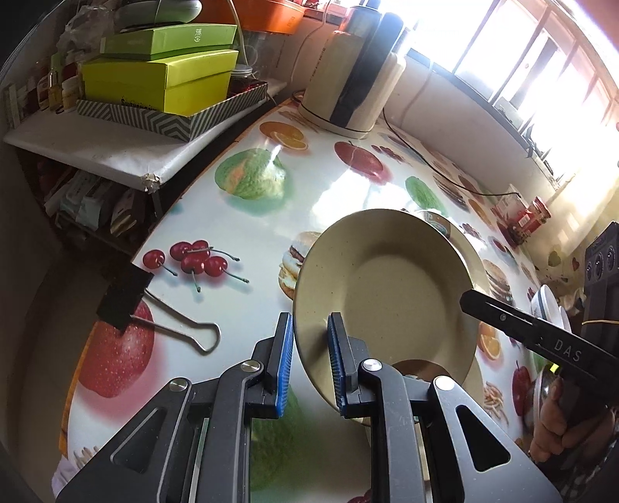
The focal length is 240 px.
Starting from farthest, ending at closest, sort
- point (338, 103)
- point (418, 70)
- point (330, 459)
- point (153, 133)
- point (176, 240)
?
point (418, 70), point (338, 103), point (153, 133), point (176, 240), point (330, 459)

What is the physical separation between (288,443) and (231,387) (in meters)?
0.097

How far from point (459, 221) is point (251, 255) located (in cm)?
35.1

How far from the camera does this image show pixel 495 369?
0.203 metres

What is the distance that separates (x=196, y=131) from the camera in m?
0.243

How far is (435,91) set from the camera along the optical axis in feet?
1.392

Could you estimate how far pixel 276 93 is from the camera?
445 mm

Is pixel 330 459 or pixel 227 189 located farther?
pixel 227 189

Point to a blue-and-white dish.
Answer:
[546,302]

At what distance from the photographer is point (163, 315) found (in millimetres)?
139

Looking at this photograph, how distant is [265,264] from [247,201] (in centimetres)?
6.9

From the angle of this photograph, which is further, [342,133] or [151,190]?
[342,133]

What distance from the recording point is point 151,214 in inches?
16.43

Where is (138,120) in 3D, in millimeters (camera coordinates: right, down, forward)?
(-232, -191, 221)

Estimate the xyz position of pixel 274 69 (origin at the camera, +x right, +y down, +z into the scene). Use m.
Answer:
(-0.085, -0.480, 0.456)

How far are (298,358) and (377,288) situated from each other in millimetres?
73

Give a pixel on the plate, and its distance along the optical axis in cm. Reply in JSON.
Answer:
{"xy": [387, 286], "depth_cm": 15.0}

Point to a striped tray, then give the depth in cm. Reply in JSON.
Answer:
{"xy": [174, 120], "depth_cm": 21.7}

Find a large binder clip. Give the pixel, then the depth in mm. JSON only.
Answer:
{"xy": [155, 313], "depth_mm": 137}

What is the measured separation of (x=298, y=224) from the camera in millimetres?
220

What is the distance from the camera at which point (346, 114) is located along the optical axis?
0.330m
